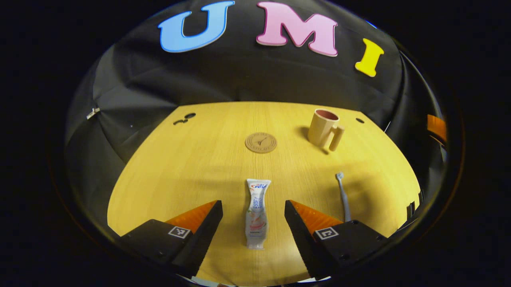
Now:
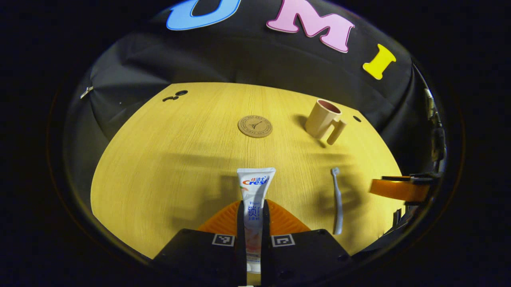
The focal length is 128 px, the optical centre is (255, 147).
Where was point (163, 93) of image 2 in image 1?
[173, 116]
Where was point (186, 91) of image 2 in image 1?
[194, 114]
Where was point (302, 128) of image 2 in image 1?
[305, 139]
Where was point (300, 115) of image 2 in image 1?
[302, 126]
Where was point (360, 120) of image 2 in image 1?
[363, 121]
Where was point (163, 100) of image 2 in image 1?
[173, 123]
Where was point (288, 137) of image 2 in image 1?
[292, 149]
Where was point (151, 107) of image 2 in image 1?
[163, 131]
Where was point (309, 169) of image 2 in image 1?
[314, 177]
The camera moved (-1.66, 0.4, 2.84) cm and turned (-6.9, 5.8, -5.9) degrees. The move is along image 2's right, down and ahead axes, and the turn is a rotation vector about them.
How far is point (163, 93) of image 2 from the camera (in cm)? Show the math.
In image 1: (173, 116)
Lens distortion: too large to triangulate
Estimated depth: about 40.2 cm
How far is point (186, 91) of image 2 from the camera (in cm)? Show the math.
In image 1: (194, 114)
Lens distortion: too large to triangulate
Estimated depth: about 41.7 cm
